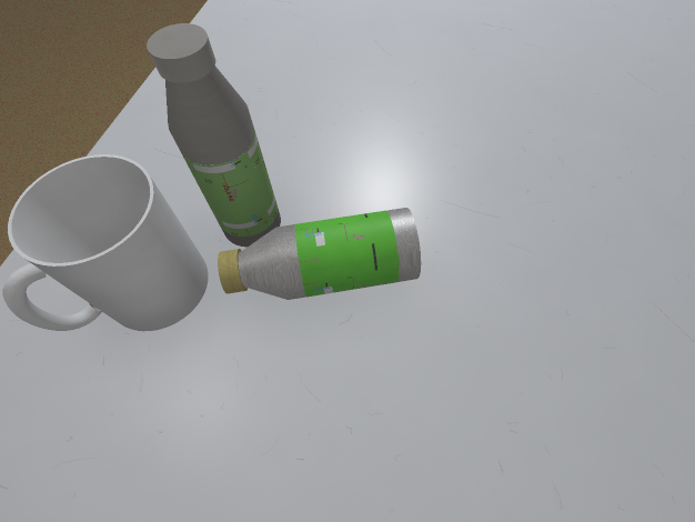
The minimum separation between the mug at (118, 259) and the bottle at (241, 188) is 0.023 m.
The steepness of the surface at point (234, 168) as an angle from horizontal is 90°.
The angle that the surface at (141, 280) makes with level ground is 89°.
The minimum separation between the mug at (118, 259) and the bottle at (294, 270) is 0.019 m.
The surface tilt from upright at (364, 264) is 37°.
